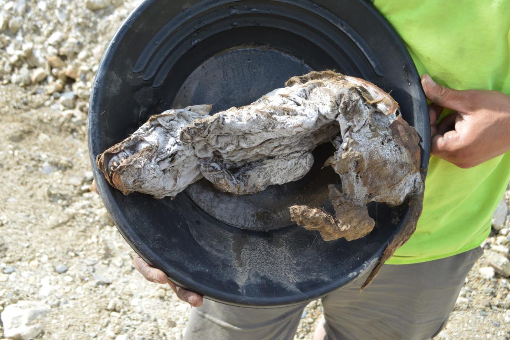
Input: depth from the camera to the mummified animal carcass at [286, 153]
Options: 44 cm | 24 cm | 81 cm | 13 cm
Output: 81 cm
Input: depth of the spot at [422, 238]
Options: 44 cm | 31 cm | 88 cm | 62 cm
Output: 88 cm
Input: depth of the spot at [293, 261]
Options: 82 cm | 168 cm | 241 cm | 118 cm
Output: 82 cm
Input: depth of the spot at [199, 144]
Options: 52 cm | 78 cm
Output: 78 cm
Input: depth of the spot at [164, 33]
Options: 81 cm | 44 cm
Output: 81 cm
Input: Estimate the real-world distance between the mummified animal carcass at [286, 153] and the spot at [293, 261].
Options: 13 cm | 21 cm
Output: 13 cm
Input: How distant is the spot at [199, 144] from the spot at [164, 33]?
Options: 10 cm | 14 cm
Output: 14 cm
